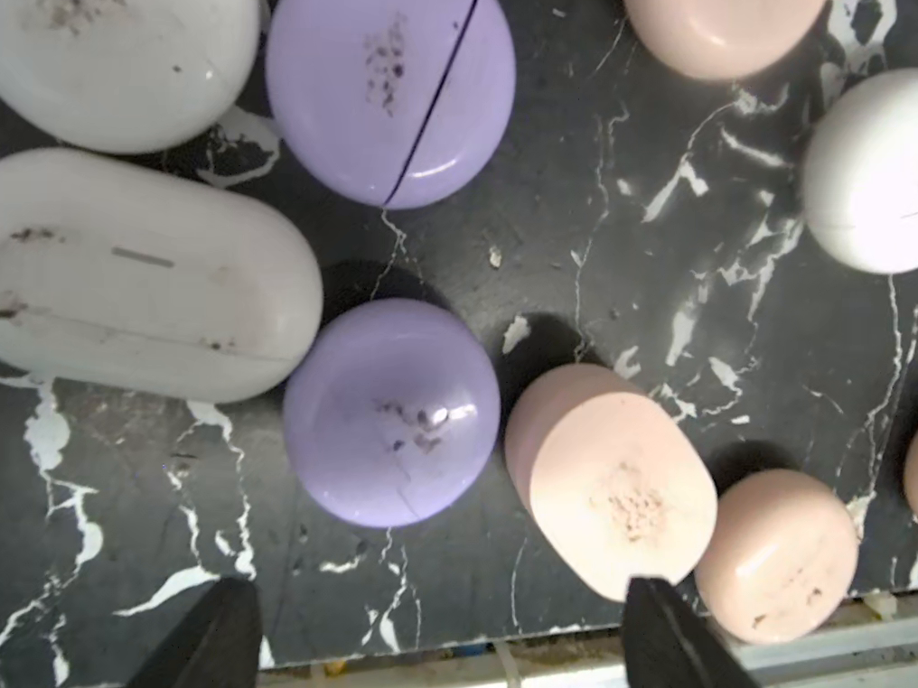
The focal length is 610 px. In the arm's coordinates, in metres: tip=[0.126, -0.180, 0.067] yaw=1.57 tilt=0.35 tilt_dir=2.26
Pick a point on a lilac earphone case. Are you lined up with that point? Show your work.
Lilac earphone case: pixel (392, 409)
Going straight down, the gripper lands at: (398, 469)
Gap right in the image ≈ -0.001 m
Gap up in the image ≈ 0.014 m
Image right, in the arm's axes = (cos(yaw), sin(yaw)) = (cos(1.57), sin(1.57)) = (0.001, 1.000)
Image up, in the arm's axes = (-sin(yaw), cos(yaw)) = (-1.000, 0.001)
Move = gap right × image right + gap up × image up = -0.001 × (0.001, 1.000) + 0.014 × (-1.000, 0.001) = (-0.014, -0.001) m
Target = tip + move = (0.126, -0.180) + (-0.014, -0.001) = (0.112, -0.181) m
Length of the move = √((-0.014)² + (-0.001)²) = 0.014 m
Lined up (within 0.02 m)? 0.014 < 0.02, so yes
